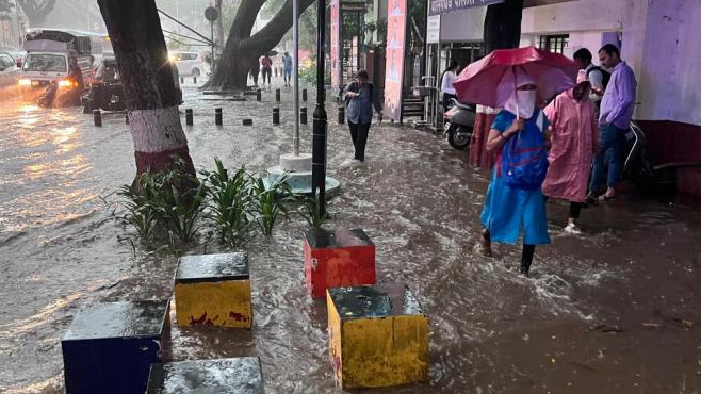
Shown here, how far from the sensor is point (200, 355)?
450cm

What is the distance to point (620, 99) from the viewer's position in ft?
26.7

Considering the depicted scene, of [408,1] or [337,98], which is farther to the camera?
[337,98]

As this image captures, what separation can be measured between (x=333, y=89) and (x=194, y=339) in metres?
19.9

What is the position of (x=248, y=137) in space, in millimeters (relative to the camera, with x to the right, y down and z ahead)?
(-2301, -1337, 14847)

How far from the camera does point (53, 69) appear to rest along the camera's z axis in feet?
73.5

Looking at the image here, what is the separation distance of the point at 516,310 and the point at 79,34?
25.7m

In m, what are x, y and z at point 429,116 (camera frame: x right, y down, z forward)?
(1.94, -1.97, 16.20)

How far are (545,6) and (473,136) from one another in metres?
4.27

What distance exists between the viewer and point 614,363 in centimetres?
436

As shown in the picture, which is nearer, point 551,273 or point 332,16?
point 551,273

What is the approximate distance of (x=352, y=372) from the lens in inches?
157

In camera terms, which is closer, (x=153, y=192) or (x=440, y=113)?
(x=153, y=192)

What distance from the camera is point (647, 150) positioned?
32.2 feet

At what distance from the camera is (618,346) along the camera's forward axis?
15.1 ft

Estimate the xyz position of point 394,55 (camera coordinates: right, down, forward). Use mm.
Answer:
(1024, -3276, 15301)

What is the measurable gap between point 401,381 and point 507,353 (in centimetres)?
89

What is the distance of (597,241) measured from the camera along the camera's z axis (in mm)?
6984

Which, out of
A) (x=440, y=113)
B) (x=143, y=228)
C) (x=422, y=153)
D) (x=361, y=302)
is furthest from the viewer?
(x=440, y=113)

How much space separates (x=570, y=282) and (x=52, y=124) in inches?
594

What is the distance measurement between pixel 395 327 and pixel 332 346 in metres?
0.54

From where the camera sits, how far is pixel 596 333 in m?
4.79

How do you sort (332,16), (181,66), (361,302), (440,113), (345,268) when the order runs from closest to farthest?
1. (361,302)
2. (345,268)
3. (440,113)
4. (332,16)
5. (181,66)
